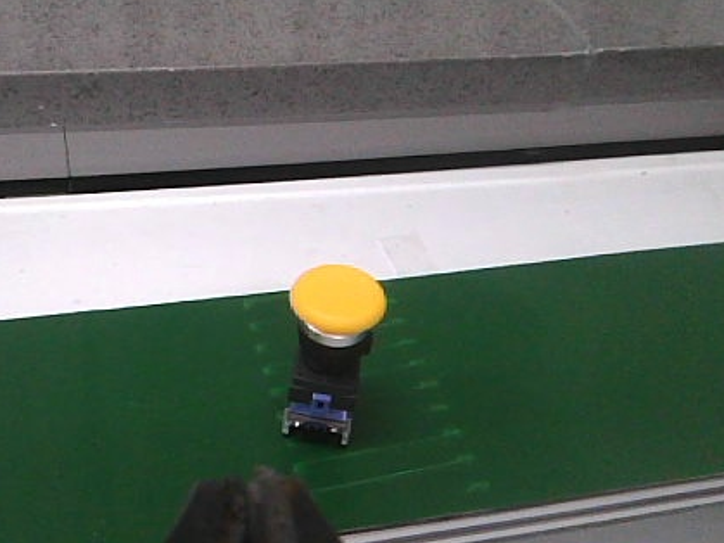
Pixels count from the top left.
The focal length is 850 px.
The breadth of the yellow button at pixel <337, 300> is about 39 mm.
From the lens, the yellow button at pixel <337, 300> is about 342 mm away.
